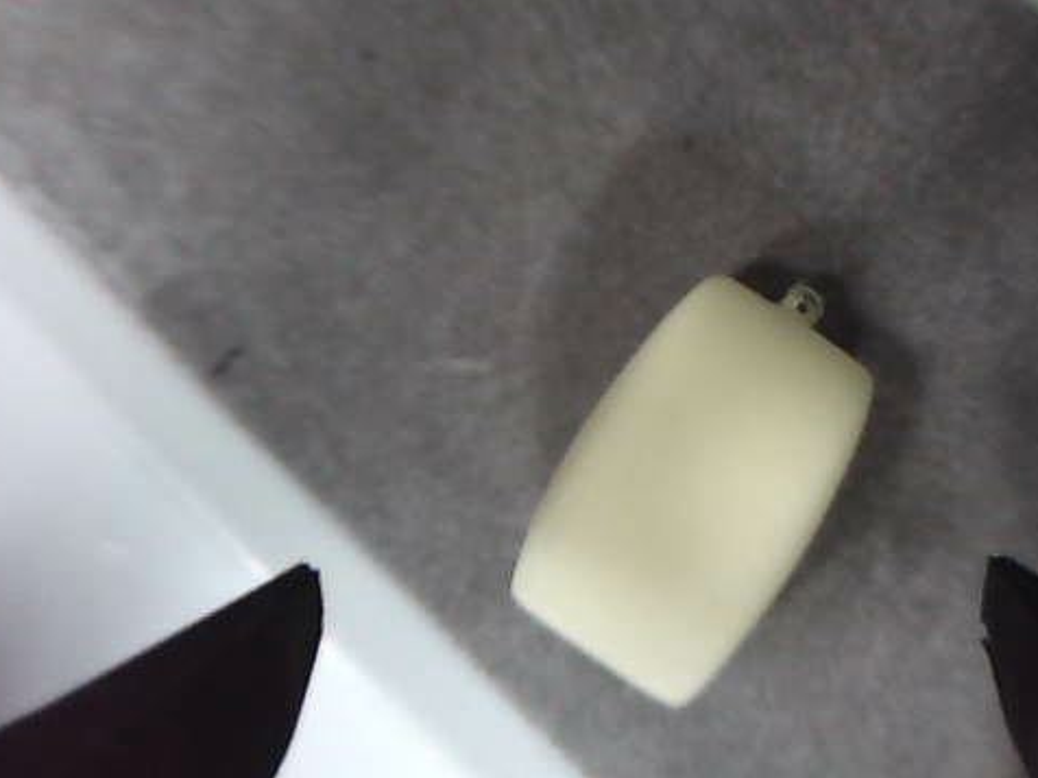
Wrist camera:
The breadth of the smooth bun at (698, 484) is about 0.04 metres.
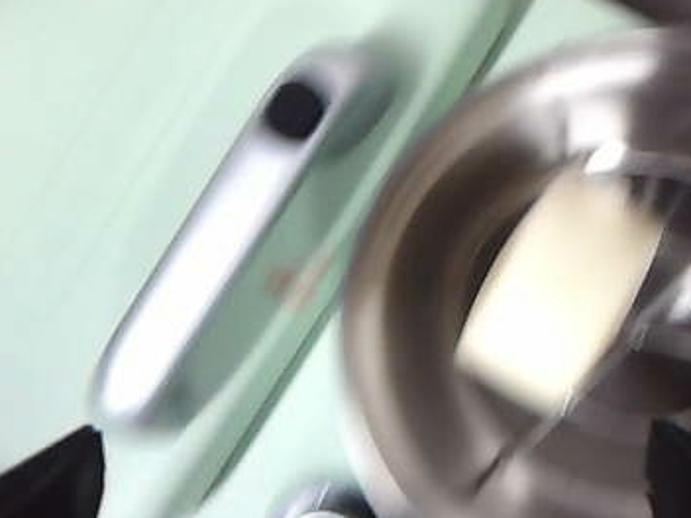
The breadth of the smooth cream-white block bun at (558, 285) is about 0.04 metres.
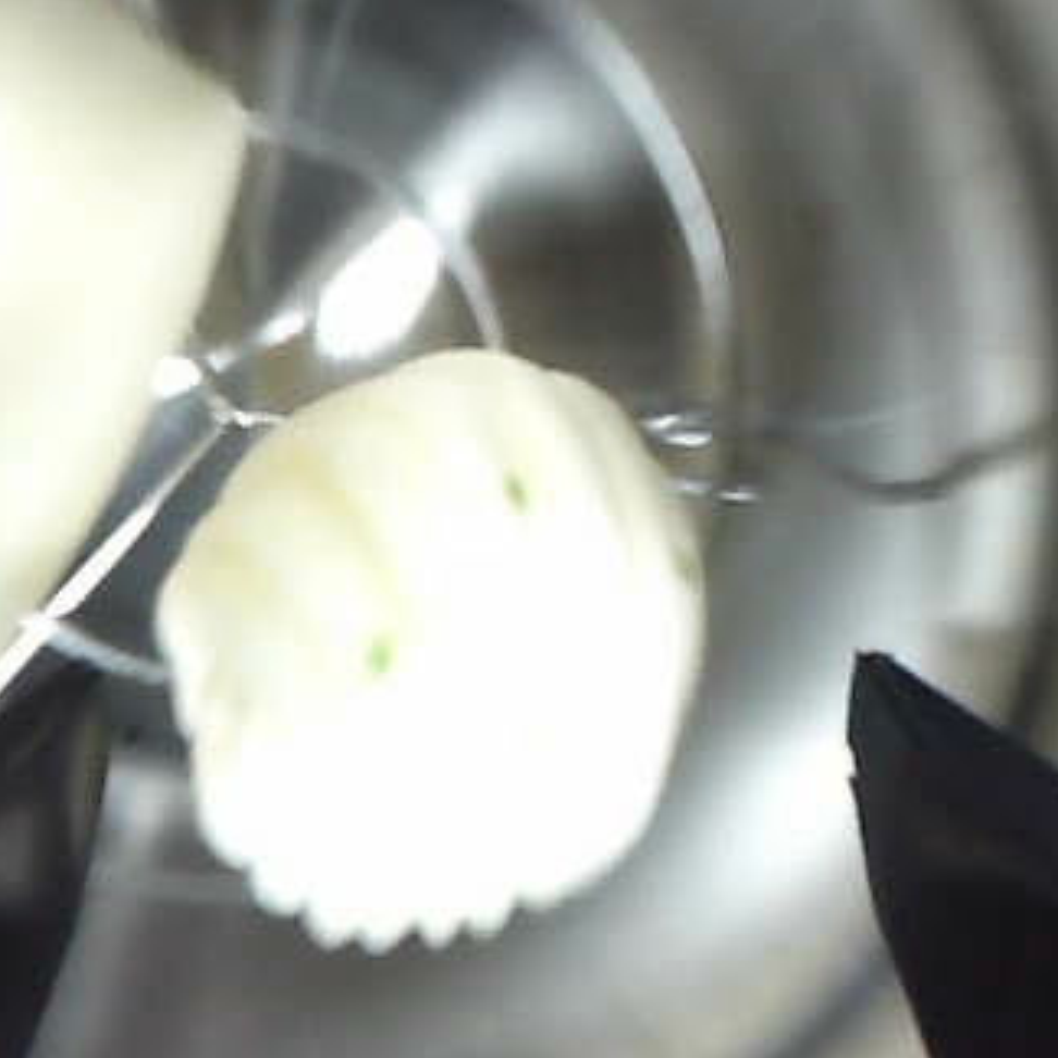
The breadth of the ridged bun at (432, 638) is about 0.05 metres.
